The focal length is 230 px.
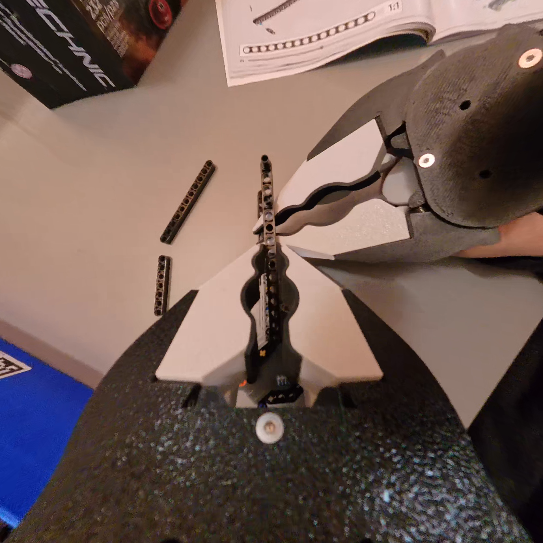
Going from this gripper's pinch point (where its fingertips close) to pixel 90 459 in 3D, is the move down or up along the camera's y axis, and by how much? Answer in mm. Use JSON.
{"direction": "down", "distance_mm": 54}

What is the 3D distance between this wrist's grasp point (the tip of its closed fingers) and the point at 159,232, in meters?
0.125

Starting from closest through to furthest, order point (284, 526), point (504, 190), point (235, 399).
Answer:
point (284, 526), point (504, 190), point (235, 399)

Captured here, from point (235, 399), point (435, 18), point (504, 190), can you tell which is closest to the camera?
point (504, 190)

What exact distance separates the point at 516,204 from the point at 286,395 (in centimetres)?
17.5

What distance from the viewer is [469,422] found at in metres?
0.191

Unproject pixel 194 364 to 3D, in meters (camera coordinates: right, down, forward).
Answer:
(-0.023, 0.027, 0.067)

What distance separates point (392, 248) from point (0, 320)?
34.2cm

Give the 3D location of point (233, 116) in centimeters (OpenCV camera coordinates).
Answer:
(-3.7, -14.8, 21.8)

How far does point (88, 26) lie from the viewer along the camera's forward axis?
17.1 cm

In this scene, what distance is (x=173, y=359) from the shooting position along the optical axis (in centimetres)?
6.9

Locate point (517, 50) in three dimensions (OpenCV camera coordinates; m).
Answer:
(0.093, -0.083, 0.086)

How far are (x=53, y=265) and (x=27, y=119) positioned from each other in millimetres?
151

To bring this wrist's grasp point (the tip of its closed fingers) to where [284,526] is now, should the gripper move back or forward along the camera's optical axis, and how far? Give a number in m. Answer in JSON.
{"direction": "back", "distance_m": 0.115}

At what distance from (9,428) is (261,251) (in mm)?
192

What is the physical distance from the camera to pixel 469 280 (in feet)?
0.649

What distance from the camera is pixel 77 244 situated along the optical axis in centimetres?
21.9

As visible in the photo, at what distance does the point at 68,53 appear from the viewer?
0.186 meters

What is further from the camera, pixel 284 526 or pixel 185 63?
pixel 185 63

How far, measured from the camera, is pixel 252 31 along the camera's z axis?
0.221 metres

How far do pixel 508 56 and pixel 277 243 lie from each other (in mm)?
127

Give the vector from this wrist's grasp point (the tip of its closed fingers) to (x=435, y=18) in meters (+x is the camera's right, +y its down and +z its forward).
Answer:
(0.149, -0.215, 0.055)

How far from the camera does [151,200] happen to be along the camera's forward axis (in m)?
0.218

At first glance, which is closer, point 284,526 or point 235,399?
point 284,526

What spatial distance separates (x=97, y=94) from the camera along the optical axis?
0.736ft

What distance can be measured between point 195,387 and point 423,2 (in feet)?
1.061

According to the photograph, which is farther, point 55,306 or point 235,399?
point 55,306
